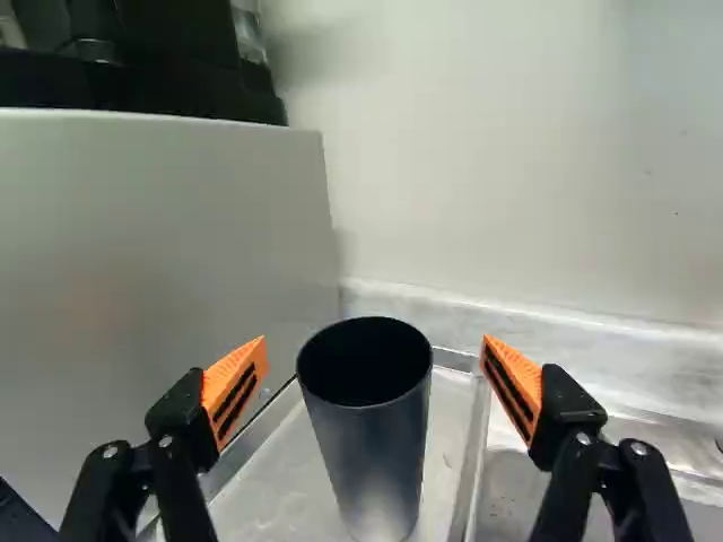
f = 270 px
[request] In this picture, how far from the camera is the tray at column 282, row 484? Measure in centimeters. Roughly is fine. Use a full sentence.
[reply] The range from the camera to the tray at column 282, row 484 is 26 cm.
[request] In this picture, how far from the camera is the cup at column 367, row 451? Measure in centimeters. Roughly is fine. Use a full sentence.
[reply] The range from the camera to the cup at column 367, row 451 is 15 cm.
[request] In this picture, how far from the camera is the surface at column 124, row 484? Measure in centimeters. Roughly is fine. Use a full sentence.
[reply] The range from the camera to the surface at column 124, row 484 is 10 cm.
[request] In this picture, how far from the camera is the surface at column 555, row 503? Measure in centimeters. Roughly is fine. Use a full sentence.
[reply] The range from the camera to the surface at column 555, row 503 is 8 cm.
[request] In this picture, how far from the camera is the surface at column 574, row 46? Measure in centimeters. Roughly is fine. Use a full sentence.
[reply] The range from the camera to the surface at column 574, row 46 is 26 cm.
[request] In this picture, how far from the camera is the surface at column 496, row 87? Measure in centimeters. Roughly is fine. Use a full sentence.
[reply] The range from the camera to the surface at column 496, row 87 is 30 cm.
